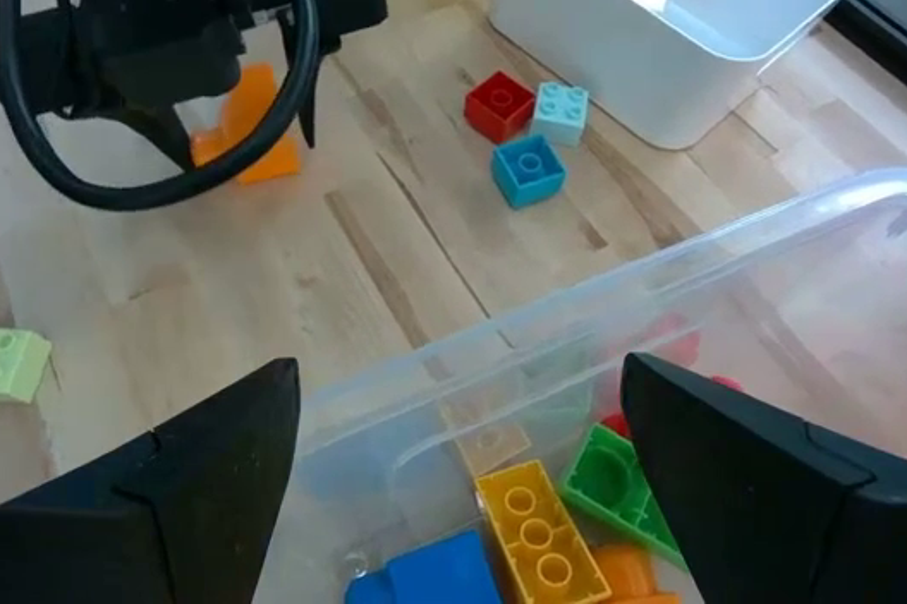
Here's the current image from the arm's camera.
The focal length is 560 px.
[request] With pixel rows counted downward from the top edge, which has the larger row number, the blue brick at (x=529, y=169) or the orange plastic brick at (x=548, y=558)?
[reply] the orange plastic brick
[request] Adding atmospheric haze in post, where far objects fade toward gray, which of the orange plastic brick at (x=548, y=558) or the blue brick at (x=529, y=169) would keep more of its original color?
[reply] the orange plastic brick
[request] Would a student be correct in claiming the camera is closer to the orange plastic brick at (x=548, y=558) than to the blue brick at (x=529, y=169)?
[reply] yes
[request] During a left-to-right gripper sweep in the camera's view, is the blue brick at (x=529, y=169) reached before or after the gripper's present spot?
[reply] after
